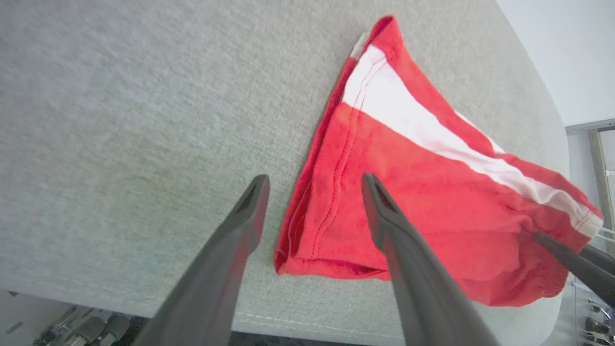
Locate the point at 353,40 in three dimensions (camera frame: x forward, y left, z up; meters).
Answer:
(0.164, -0.033, 0.087)

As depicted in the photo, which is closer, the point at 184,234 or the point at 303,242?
the point at 184,234

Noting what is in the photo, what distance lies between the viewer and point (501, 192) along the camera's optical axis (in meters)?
0.252

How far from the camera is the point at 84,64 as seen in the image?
3.91 inches

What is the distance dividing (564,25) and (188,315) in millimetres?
1339

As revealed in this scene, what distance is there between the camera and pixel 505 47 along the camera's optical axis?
0.299 meters

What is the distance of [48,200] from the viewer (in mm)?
99

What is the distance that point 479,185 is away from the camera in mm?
235

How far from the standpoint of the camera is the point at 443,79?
0.213 m

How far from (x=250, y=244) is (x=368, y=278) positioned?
5.59 inches

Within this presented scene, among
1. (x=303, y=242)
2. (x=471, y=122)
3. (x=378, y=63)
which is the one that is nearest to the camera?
(x=303, y=242)

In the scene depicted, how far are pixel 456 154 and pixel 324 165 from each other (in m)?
0.143

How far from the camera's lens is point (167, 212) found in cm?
12.0

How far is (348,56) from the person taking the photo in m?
0.162

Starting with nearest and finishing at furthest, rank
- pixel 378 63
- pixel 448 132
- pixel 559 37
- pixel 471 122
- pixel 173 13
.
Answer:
pixel 173 13
pixel 378 63
pixel 448 132
pixel 471 122
pixel 559 37

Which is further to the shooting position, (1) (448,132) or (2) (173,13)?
(1) (448,132)

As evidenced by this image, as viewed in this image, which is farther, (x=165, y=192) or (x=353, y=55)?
(x=353, y=55)

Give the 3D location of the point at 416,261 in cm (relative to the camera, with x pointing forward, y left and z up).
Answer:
(6.7, -3.2, -2.7)

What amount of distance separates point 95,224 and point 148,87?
0.069m

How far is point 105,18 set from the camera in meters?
0.101

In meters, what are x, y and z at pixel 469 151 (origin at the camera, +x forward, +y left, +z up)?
(0.224, -0.156, 0.014)

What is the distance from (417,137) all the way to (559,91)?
138.4cm
